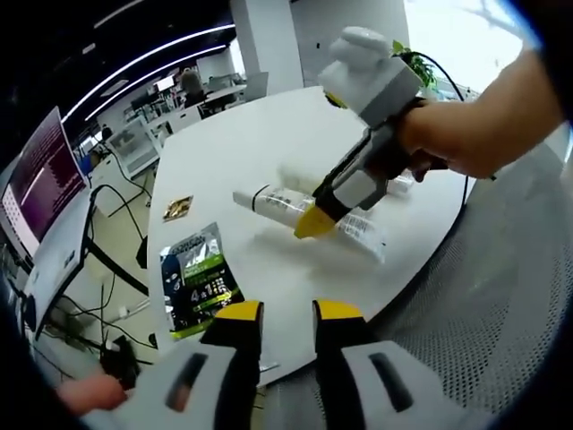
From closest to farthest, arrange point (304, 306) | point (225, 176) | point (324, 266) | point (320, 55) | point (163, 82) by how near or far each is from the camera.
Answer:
point (304, 306)
point (324, 266)
point (225, 176)
point (320, 55)
point (163, 82)

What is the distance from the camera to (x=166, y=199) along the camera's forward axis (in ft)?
1.262

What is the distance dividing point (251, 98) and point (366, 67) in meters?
2.342

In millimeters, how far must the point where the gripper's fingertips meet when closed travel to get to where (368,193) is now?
91

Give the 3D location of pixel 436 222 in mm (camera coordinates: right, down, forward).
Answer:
(227, 11, 228)

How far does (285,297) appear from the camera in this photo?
0.199 meters

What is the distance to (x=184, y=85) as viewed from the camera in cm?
255.0

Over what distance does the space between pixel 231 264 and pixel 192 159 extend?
1.384 feet

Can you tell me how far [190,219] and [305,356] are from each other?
292 millimetres

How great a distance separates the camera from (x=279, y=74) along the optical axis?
2318mm

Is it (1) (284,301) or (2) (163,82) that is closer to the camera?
(1) (284,301)

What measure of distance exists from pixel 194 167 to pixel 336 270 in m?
0.451

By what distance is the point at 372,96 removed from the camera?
0.103 metres

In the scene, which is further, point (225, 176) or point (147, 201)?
point (147, 201)

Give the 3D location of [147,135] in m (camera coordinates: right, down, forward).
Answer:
(-1.353, -0.756, 1.298)

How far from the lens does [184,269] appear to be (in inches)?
9.41

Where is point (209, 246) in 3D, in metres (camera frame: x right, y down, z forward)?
(-0.120, 0.047, 0.264)

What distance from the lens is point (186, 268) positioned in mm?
240

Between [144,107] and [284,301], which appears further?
[144,107]

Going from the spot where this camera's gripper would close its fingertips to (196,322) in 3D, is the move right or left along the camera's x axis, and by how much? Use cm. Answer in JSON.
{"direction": "left", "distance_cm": 11.1}

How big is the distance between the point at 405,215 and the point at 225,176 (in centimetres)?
36.2

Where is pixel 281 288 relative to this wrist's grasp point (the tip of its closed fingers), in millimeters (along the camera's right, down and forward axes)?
(-7, 33, 84)

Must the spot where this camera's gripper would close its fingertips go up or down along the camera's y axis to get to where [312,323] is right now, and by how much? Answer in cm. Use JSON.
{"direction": "down", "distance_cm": 6.3}

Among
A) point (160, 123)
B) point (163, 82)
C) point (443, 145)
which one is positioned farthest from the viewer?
point (163, 82)

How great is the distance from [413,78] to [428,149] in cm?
5.7

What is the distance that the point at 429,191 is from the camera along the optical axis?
0.274m

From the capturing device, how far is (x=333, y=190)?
147 millimetres
